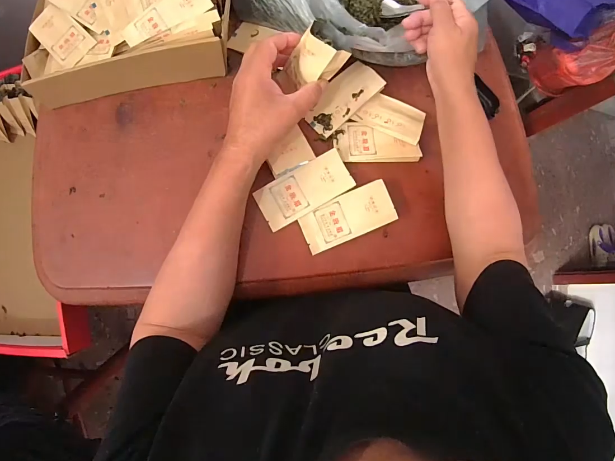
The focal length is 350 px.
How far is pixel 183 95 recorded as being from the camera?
0.389 m

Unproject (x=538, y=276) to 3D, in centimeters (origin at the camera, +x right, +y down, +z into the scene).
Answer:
(108.3, 23.4, 134.8)

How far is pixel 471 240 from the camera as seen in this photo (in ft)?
1.170

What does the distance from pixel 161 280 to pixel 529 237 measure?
0.531 m

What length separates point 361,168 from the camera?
16.37 inches

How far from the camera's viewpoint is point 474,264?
0.352 metres

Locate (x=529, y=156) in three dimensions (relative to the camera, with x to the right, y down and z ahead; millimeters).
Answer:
(371, -118, 480)

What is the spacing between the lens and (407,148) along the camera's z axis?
16.24 inches

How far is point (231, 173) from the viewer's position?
0.320 meters

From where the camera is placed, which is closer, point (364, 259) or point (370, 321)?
point (370, 321)

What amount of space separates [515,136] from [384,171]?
0.260m

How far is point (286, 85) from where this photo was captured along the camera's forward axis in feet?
1.259

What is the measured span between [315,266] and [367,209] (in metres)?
0.091

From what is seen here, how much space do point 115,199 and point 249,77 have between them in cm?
22.1

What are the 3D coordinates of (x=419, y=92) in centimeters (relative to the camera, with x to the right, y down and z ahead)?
(15.7, -19.1, 43.7)

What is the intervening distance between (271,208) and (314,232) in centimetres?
5.7

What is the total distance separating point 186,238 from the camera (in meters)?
0.327

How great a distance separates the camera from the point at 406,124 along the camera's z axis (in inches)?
16.00

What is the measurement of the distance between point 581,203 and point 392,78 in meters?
1.728
